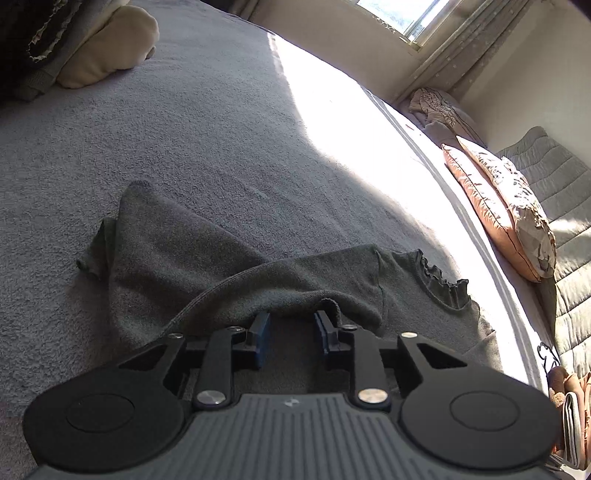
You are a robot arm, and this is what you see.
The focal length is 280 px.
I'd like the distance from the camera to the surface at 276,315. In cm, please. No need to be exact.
18 centimetres
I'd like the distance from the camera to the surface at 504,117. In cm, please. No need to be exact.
145 centimetres
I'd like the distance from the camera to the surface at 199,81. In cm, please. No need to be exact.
36 centimetres
